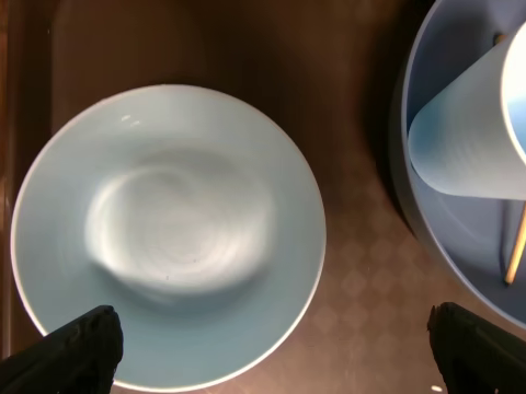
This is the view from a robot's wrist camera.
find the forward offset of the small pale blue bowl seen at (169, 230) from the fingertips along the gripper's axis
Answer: 9 centimetres
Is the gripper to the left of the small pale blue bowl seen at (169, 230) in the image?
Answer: No
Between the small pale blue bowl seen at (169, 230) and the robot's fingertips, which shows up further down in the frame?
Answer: The robot's fingertips
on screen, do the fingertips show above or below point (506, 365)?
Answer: Above
